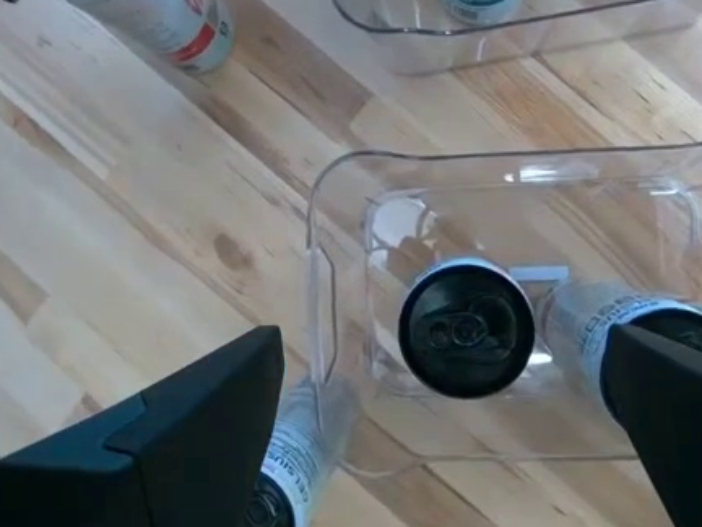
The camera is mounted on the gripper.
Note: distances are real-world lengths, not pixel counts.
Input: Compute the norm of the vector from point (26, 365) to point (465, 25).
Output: ~16 in
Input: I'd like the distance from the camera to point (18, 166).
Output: ~17 in
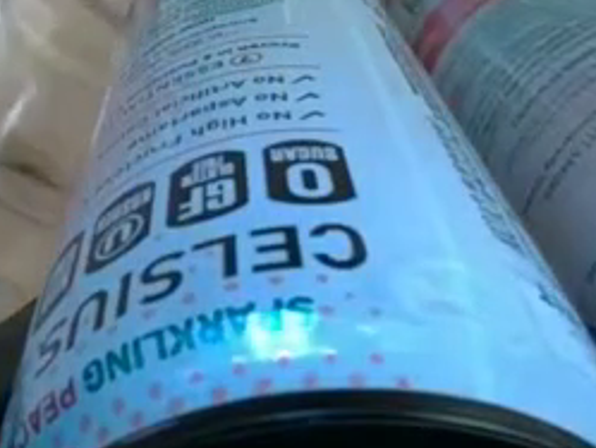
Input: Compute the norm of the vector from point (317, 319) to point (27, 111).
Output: ~7 in
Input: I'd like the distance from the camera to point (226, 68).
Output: ~4 in
